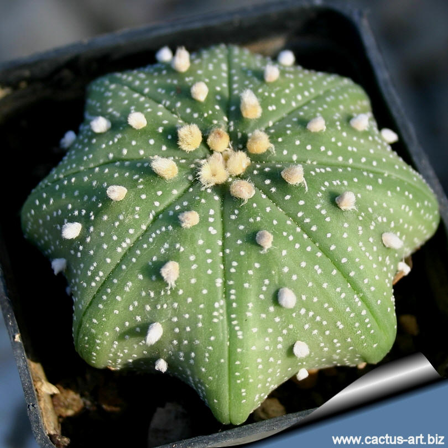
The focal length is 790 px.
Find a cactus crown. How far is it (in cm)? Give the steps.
Position in the image: (231, 224)
Opposite edges: (25, 204), (420, 244)
Apparent size = √((420 − 25)² + (244 − 204)²) = 397 px
True size ≈ 4.9 cm
Depth = focal length × true size / apparent size = 790 × 4.9 / 397 = 9.8 cm
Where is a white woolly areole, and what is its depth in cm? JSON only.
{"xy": [213, 171], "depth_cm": 9.7}
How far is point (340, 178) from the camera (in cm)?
10.0
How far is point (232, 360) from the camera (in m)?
0.095
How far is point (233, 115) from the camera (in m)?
0.104
